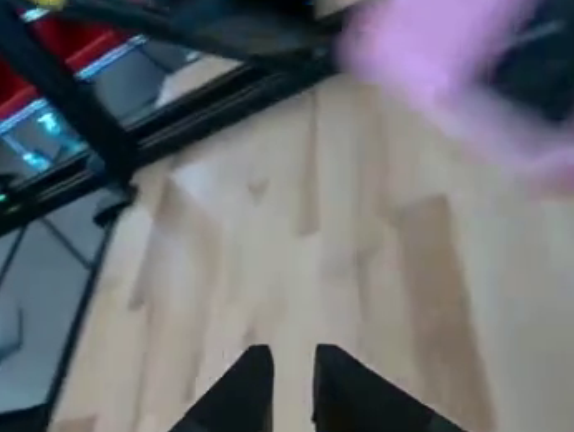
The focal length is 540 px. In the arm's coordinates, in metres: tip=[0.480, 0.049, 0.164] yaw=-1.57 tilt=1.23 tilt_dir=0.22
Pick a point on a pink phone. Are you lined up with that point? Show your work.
Pink phone: at (553, 67)
Where the gripper would land if lowered vertically: below the picture
Gap right in the picture ~ 0.066 m
Gap up in the picture ~ 0.035 m
Picture right, in the arm's axes = (cos(yaw), sin(yaw)) = (cos(-1.57), sin(-1.57)) = (0.001, -1.000)
Picture up, in the arm's axes = (-sin(yaw), cos(yaw)) = (1.000, 0.001)
Move = gap right * picture right + gap up * picture up = 0.066 * (0.001, -1.000) + 0.035 * (1.000, 0.001) = (0.035, -0.066) m
New position = tip + move = (0.480, 0.049) + (0.035, -0.066) = (0.515, -0.017) m
Distance to move = sqrt(0.035**2 + (-0.066)**2) = 0.075 m
Lined up (within 0.02 m)? 0.075 >= 0.02, so no
